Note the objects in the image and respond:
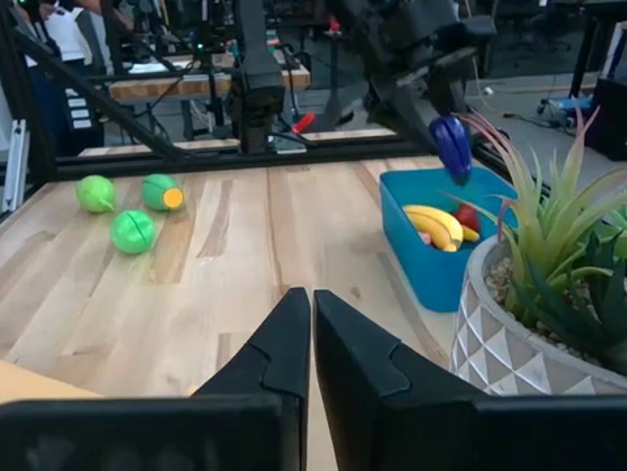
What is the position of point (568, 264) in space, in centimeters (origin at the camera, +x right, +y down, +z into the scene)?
(10.6, 1.2, 18.5)

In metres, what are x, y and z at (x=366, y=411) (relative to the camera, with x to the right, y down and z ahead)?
(0.008, 0.027, 0.066)

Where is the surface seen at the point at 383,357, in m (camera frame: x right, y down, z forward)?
(0.011, 0.020, 0.071)

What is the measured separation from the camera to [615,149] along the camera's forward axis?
10.213 ft

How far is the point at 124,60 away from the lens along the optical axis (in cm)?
194.3

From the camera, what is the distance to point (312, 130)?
2.873 ft

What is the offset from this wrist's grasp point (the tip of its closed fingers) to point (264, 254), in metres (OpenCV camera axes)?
(-0.058, 0.003, 0.370)

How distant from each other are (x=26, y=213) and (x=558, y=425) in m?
0.699

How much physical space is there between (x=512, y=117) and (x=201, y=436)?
4340 mm

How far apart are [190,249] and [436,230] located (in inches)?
10.90

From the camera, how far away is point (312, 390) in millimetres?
311

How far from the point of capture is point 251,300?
1.319ft

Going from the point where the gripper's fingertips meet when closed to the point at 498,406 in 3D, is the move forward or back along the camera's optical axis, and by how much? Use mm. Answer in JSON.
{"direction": "back", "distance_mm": 72}

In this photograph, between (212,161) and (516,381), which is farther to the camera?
(212,161)

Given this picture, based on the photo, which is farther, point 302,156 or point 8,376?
point 302,156

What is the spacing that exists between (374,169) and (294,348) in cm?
66.7

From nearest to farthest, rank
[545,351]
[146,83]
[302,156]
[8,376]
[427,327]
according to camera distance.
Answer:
[545,351] → [8,376] → [427,327] → [302,156] → [146,83]

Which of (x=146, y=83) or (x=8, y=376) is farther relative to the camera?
(x=146, y=83)

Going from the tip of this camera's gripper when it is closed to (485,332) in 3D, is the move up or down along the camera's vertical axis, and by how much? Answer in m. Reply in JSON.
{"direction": "down", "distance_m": 0.027}

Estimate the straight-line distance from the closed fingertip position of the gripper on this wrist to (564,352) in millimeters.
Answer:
117

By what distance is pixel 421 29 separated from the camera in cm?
37.4

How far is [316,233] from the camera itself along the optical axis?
1.707ft

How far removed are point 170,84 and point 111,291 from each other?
1.473 m

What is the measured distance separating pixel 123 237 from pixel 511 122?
386.8 centimetres

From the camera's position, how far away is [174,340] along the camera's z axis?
0.353 meters

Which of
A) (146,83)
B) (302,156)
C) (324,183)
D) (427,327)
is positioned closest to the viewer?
(427,327)

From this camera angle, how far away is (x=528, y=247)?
7.66 inches
